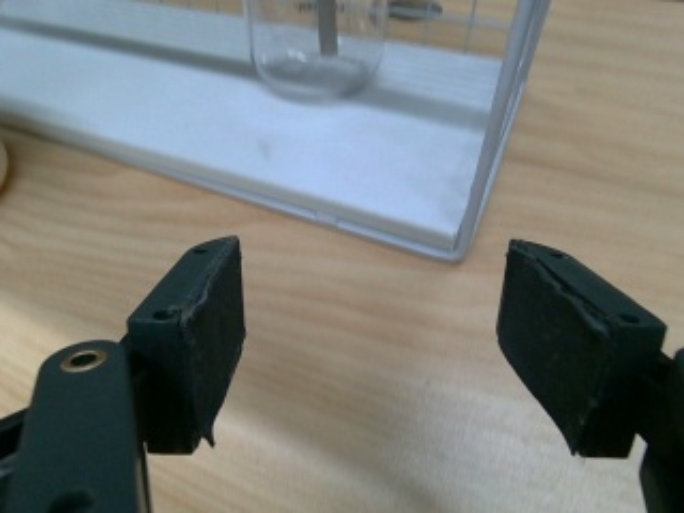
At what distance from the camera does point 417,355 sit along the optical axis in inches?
6.37

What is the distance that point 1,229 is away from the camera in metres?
0.208

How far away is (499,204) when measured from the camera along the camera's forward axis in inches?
8.37

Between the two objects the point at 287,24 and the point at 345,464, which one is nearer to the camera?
the point at 345,464

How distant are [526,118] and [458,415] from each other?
0.592 ft

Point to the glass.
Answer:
(315, 41)

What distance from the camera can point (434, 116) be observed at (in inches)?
9.12

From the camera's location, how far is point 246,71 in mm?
266

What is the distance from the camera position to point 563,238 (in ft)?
0.648

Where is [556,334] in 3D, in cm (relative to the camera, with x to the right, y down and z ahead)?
(3.8, 1.4, 8.3)

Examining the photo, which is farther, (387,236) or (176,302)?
(387,236)

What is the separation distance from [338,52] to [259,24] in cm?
4.0

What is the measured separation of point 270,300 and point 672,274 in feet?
0.518

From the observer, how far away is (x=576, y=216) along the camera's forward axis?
0.206 m

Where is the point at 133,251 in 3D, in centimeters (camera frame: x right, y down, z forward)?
(-8.9, -0.2, 19.7)

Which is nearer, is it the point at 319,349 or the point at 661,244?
the point at 319,349

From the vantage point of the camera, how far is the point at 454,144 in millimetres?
216

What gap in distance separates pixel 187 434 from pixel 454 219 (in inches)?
5.33
